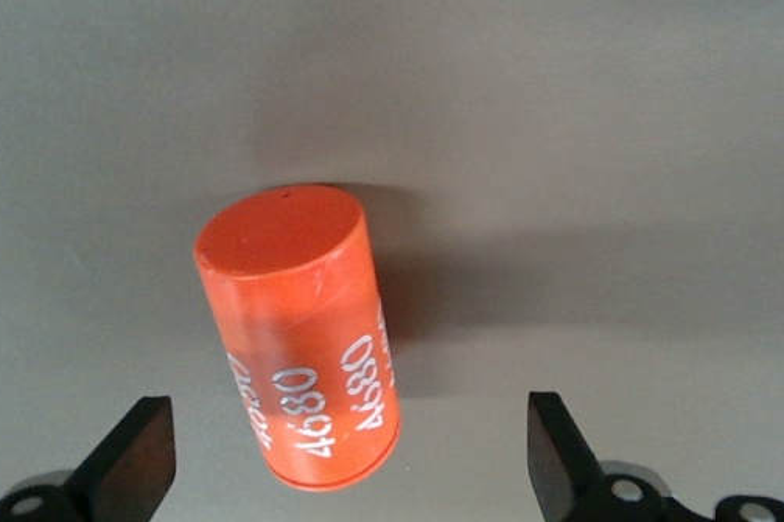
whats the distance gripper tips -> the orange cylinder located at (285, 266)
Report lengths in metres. The orange cylinder located at (285, 266) is 0.048 m away.
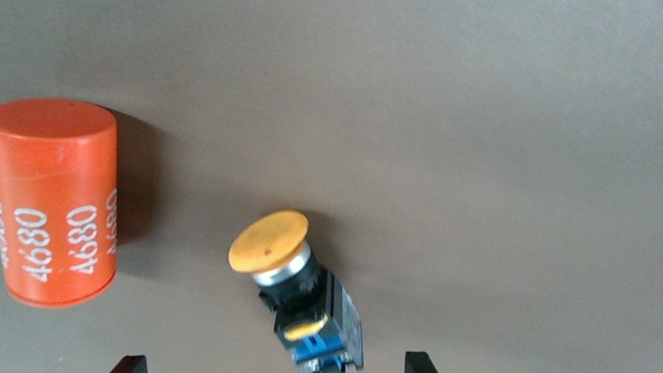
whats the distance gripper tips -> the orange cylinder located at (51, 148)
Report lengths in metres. The orange cylinder located at (51, 148) is 0.116 m away.
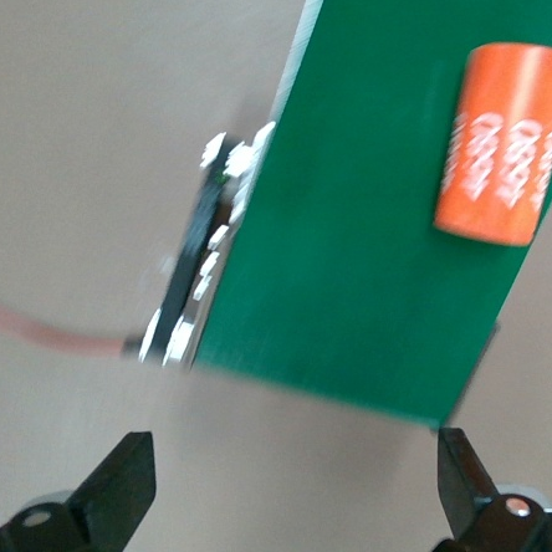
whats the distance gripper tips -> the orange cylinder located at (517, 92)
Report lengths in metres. The orange cylinder located at (517, 92) is 0.167 m away.
